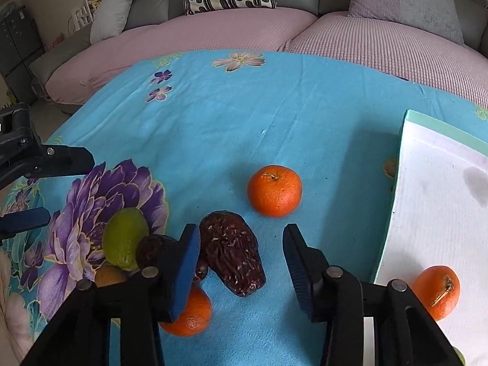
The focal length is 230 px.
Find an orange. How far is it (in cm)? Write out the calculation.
Pixel: (273, 190)
Opposite edges: (247, 191), (301, 191)
Span in the image = 301 - 247 = 54 px
Actual span: about 3.8 cm
Depth = focal length * actual span / span in the image = 230 * 3.8 / 54 = 16.2 cm
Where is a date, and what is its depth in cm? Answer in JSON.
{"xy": [229, 243], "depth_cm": 12.6}
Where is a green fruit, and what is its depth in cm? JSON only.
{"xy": [125, 231], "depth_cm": 14.5}
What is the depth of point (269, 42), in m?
0.453
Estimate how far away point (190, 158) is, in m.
0.216
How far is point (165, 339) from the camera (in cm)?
11.4
